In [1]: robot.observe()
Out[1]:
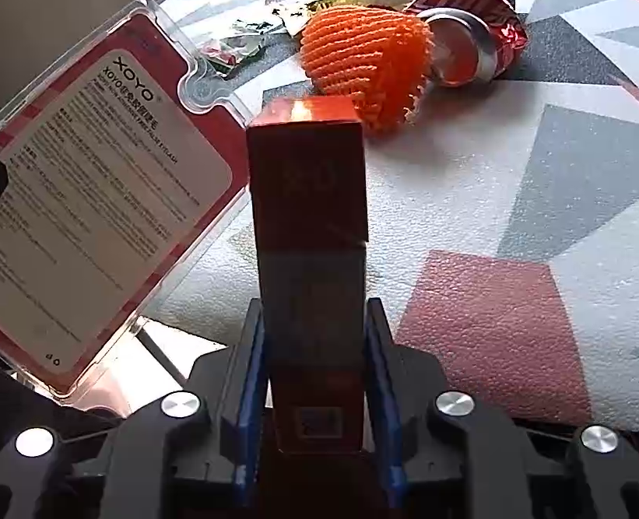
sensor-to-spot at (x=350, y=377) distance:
4.3 inches.
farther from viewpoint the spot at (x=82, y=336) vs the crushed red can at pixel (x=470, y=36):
The crushed red can at pixel (x=470, y=36).
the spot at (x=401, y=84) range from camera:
10.3 inches.
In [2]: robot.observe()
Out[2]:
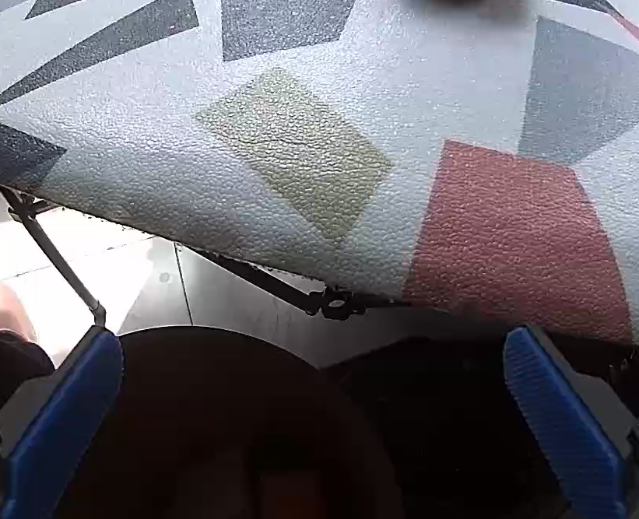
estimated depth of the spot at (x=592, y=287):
5.9 inches.
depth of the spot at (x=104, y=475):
13.9 inches.
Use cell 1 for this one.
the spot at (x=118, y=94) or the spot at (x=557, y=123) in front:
The spot at (x=118, y=94).
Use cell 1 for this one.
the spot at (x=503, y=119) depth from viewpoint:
10.7 inches.
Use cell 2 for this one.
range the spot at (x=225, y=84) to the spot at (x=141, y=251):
24.0 inches.
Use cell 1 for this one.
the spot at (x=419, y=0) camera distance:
13.0 inches.
